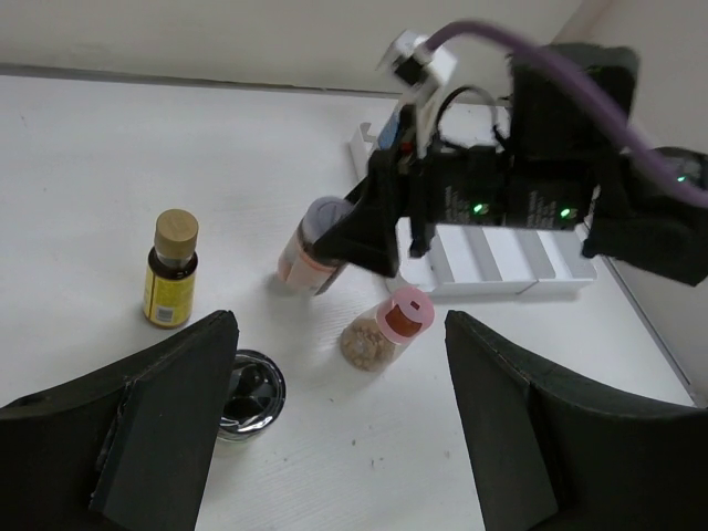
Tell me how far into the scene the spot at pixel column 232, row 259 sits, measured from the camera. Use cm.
The spot at pixel column 232, row 259 has a depth from the camera of 47.2 cm.

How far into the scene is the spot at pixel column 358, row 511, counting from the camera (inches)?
The distance from the camera to the spot at pixel column 358, row 511 is 15.7 in.

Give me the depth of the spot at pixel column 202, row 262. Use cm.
From where the picture was taken, the spot at pixel column 202, row 262 is about 45.7 cm away.

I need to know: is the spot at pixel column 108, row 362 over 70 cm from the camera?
No

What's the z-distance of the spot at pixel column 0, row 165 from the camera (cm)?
The depth of the spot at pixel column 0, row 165 is 42.1 cm.

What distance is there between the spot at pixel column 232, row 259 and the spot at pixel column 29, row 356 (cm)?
As the crow flies, the spot at pixel column 232, row 259 to the spot at pixel column 29, row 356 is 19.8 cm.

